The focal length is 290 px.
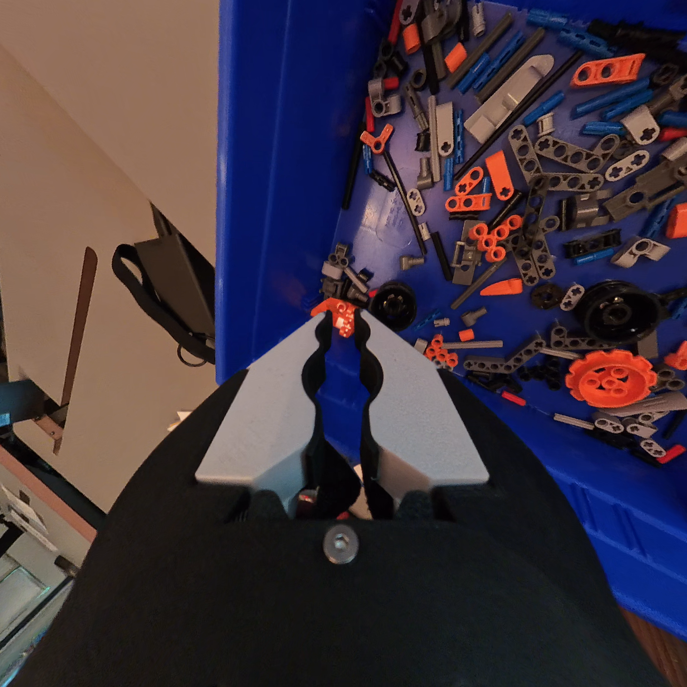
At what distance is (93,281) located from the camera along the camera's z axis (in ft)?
1.284

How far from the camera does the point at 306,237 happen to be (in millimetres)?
172

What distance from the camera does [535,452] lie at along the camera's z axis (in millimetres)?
176

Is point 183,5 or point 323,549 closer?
point 323,549

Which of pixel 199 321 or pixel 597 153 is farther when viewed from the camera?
pixel 199 321

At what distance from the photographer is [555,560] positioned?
50mm

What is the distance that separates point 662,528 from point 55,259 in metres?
0.660

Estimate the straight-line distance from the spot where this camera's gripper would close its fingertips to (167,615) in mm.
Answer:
126

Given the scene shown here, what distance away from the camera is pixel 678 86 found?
0.116 meters

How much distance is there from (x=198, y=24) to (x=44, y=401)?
3.210 feet

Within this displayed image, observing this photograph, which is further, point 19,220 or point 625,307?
point 19,220

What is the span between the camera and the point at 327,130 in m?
0.144

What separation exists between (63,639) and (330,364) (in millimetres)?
157

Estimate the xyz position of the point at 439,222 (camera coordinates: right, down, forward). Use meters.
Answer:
(0.059, -0.074, 0.177)

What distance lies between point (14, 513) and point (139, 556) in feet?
6.981

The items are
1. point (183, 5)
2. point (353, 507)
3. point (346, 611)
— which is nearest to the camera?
point (346, 611)

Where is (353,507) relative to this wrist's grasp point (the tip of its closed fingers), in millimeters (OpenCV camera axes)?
(12, 206, 184)

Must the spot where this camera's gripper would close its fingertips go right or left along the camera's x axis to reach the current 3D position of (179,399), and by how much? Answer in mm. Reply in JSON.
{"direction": "left", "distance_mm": 253}

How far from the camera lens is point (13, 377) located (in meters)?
0.690

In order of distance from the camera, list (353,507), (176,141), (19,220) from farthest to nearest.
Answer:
(19,220)
(353,507)
(176,141)

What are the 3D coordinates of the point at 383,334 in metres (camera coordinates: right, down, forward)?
(0.016, -0.003, 0.112)

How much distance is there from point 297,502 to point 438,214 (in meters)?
0.176

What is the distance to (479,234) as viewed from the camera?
0.540 ft

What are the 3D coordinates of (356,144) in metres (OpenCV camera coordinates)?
(0.008, -0.118, 0.170)

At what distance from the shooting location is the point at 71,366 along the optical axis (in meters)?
0.543

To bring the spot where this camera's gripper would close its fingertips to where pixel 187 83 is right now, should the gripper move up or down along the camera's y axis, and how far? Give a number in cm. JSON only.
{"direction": "up", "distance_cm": 16.3}

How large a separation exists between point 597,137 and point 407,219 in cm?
9.4
